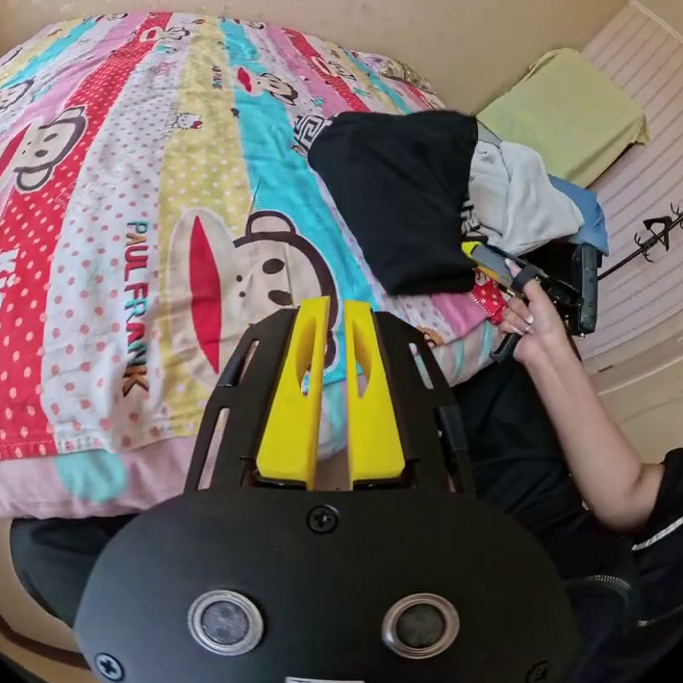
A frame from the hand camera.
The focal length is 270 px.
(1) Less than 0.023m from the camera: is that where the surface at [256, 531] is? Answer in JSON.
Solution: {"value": false}
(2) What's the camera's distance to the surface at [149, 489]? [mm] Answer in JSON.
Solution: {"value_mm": 164}
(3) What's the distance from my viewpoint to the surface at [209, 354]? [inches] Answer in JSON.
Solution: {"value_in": 8.2}
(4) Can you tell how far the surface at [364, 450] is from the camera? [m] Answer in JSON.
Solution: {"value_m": 0.070}
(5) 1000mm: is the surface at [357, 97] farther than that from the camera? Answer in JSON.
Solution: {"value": false}
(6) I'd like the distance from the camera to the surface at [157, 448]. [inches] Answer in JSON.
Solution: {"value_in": 6.9}
